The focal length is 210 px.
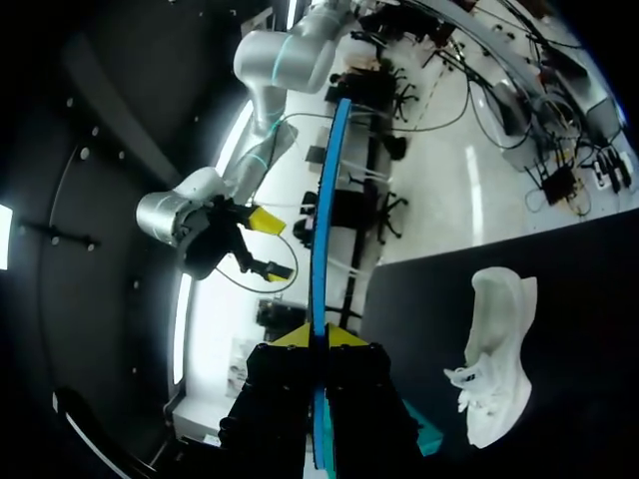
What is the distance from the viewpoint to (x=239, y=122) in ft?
9.355

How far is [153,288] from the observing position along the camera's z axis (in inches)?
93.23

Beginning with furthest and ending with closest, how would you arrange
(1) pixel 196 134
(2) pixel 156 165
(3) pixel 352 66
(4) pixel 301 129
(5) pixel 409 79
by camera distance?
(4) pixel 301 129 > (1) pixel 196 134 > (3) pixel 352 66 > (5) pixel 409 79 > (2) pixel 156 165

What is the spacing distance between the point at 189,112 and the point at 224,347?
12.808 feet

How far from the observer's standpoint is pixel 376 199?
2382mm

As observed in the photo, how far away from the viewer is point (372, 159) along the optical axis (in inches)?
139.60

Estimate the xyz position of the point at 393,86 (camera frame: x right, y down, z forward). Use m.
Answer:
(1.251, -2.699, 2.675)

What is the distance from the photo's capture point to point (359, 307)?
9.424ft

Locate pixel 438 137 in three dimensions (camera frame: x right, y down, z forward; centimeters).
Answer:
(118.0, -107.4, 166.0)

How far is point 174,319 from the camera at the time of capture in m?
2.246

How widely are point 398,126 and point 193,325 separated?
14.804 feet

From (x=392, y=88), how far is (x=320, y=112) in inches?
60.46

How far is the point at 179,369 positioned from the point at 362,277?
3.207 metres

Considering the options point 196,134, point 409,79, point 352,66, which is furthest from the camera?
point 196,134

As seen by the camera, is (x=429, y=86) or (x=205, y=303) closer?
(x=429, y=86)

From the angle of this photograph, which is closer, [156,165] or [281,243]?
[156,165]

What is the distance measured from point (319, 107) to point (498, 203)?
3.894 metres

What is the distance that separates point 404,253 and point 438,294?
167.5 cm

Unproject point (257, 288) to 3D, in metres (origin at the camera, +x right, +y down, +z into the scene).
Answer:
(-0.934, 0.651, 2.980)

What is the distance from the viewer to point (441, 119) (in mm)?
1605

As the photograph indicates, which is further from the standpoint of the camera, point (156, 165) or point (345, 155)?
point (345, 155)

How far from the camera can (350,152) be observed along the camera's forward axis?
11.550ft

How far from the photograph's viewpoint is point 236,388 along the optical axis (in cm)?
271.5
